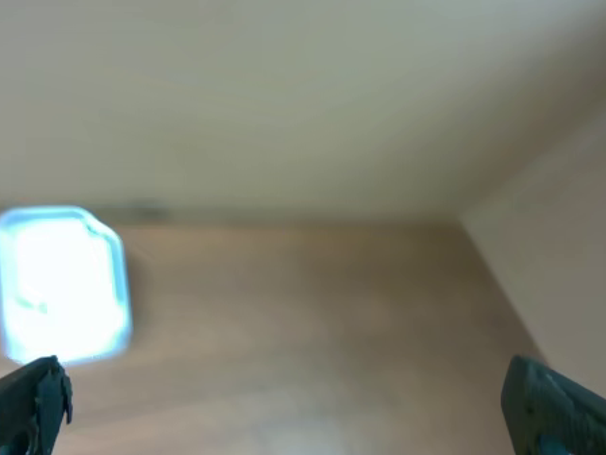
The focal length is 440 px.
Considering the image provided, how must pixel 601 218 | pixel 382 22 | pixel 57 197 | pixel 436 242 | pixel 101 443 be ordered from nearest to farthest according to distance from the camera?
1. pixel 101 443
2. pixel 382 22
3. pixel 57 197
4. pixel 601 218
5. pixel 436 242

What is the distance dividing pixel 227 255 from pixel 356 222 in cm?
26.9

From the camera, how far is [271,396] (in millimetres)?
513

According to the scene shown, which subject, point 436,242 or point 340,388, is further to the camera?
point 436,242

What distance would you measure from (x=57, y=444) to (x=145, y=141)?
1.011 ft

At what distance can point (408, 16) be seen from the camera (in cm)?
44.5

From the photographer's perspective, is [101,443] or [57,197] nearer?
[101,443]

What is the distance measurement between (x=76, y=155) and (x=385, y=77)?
13.98 inches

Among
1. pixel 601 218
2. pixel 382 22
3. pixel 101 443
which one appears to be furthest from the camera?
pixel 601 218

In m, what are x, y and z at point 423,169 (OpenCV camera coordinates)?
(0.194, -0.094, 0.717)

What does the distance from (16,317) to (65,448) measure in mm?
128

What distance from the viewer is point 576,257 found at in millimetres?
755

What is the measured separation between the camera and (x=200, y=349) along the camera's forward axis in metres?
0.50

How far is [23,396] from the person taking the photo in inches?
3.10

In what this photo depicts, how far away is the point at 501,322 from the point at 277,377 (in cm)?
47.2

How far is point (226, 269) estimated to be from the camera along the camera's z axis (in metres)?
0.58

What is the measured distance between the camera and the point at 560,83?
0.63 metres

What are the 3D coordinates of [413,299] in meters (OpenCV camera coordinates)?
(0.181, 0.117, 0.727)

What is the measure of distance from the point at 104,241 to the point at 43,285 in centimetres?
6.9

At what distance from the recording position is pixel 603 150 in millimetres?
724

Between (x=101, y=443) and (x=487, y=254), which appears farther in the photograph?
(x=487, y=254)

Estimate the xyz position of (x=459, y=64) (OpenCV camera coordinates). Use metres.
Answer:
(0.188, -0.197, 0.532)

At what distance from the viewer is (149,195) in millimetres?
544
